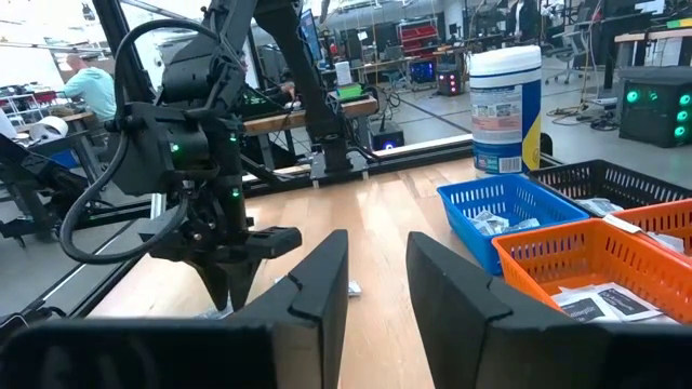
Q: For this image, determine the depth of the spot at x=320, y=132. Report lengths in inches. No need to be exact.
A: around 28 in
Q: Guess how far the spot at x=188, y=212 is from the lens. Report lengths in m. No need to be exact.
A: around 0.33 m
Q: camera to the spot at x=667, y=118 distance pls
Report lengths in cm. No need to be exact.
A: around 243 cm
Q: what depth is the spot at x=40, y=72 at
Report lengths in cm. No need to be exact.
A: around 361 cm
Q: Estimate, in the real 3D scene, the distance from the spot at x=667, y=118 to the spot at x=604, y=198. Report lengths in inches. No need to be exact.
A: around 108 in
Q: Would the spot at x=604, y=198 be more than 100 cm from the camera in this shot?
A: no
